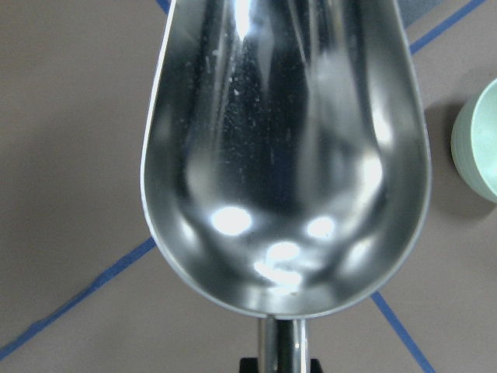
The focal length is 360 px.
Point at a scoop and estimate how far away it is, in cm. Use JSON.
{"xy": [285, 161], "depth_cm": 16.0}
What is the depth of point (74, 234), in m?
0.308
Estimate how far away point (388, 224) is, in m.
0.128
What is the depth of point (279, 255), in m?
0.150
